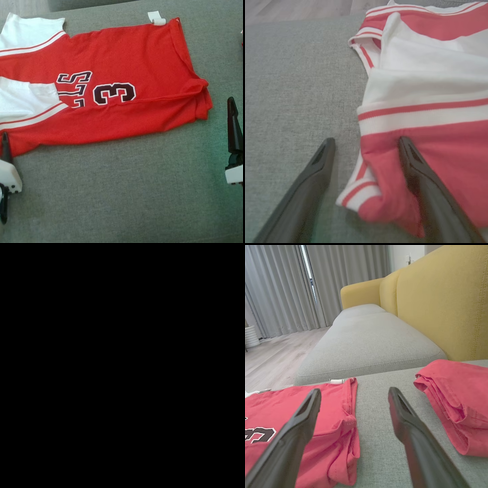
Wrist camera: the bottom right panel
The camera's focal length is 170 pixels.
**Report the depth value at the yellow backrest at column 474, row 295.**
Maybe 0.476 m.

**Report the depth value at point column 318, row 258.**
Maybe 3.171 m.

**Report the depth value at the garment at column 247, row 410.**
Maybe 0.311 m.

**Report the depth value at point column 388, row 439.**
Maybe 0.208 m.

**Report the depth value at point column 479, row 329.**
Maybe 0.492 m.

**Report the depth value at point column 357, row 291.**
Maybe 2.603 m.

